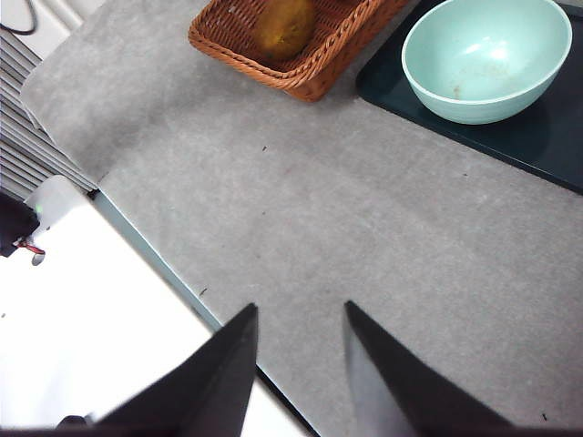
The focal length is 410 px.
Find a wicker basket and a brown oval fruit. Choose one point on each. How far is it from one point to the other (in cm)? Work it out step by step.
Wicker basket: pixel (320, 68), depth ≈ 36.9 cm
Brown oval fruit: pixel (284, 26), depth ≈ 41.9 cm
Difference across the image ≈ 6.9 cm
Depth difference = 41.9 − 36.9 = 5.0 cm
Total distance = √(difference across the image² + depth difference²) = √(6.9² + 5.0²) = 8.5 cm
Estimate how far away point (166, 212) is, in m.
0.43
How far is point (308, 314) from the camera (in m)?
0.33
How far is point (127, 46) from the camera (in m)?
0.60
